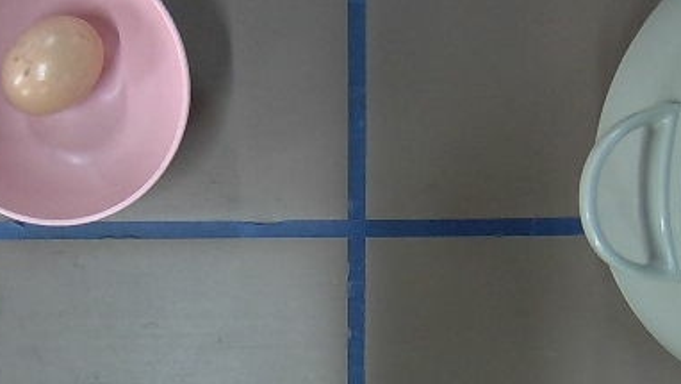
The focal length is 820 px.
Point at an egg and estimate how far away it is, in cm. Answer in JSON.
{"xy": [52, 66], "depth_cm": 42.6}
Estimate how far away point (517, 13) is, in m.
0.439
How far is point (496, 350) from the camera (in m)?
0.471
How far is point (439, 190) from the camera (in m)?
0.456
